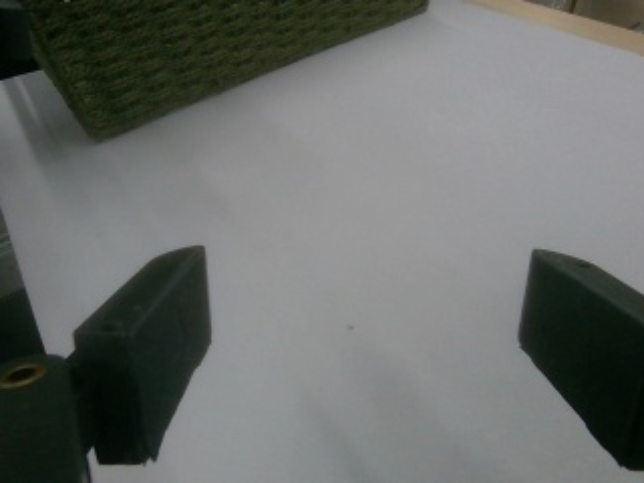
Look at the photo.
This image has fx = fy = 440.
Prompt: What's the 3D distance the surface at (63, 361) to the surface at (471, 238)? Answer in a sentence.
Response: The segment joining the surface at (63, 361) and the surface at (471, 238) has a length of 225mm.

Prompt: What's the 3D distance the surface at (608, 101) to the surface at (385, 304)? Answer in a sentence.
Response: The segment joining the surface at (608, 101) and the surface at (385, 304) has a length of 259mm.

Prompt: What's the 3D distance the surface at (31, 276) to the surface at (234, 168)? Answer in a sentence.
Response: The segment joining the surface at (31, 276) and the surface at (234, 168) has a length of 143mm.

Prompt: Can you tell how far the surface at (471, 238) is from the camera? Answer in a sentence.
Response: The scene depth at the surface at (471, 238) is 251mm.

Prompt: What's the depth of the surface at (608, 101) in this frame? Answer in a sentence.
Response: The image puts the surface at (608, 101) at a depth of 334mm.

